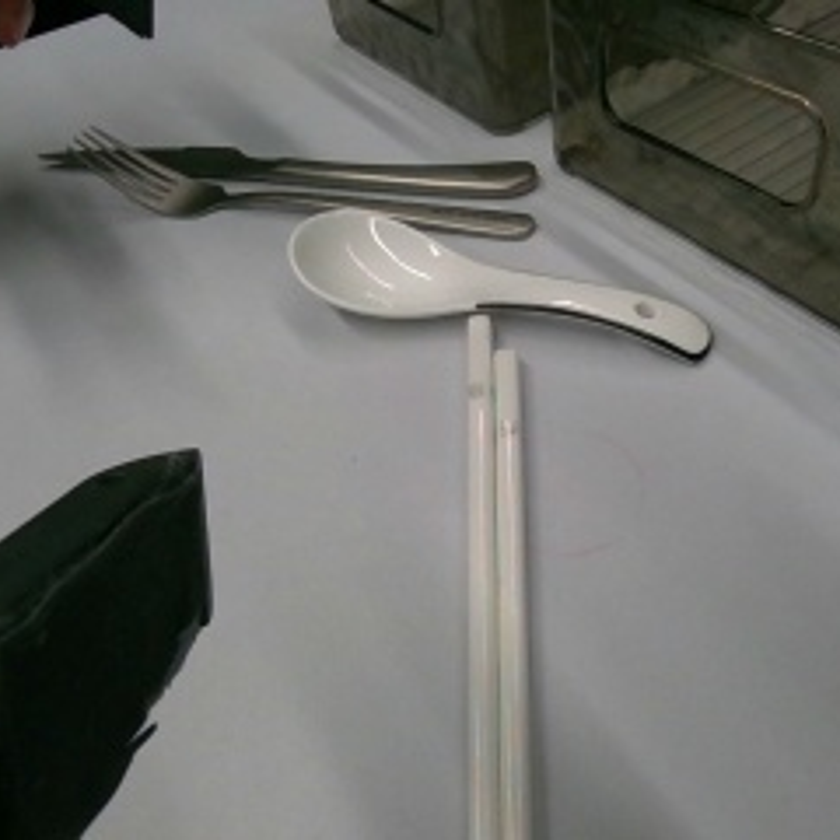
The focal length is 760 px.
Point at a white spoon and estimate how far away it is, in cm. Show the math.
Pixel: (446, 281)
Edges: (287, 247), (710, 331)
Apparent size = √((710 − 287)² + (331 − 247)²) = 431 px
Real size ≈ 13.4 cm
Distance from the camera = focal length × real size / apparent size = 760 × 13.4 / 431 = 23.6 cm
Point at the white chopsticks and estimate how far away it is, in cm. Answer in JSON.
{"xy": [498, 596], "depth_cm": 18.0}
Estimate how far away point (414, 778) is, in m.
0.156
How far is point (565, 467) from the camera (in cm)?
20.2
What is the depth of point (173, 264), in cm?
28.7
